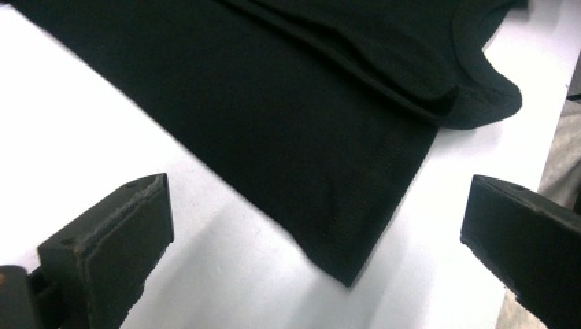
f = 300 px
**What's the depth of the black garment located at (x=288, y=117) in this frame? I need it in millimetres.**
Estimated at 142 mm.

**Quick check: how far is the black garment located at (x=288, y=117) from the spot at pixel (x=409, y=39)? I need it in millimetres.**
They're about 93 mm apart.

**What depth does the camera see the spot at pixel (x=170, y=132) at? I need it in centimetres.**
Depth: 13.1 cm.

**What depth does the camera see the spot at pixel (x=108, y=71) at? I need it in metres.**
It's 0.140 m away.

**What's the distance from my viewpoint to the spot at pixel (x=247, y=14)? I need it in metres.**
The spot at pixel (x=247, y=14) sits about 0.168 m away.

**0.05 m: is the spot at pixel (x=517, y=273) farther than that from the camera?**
Yes

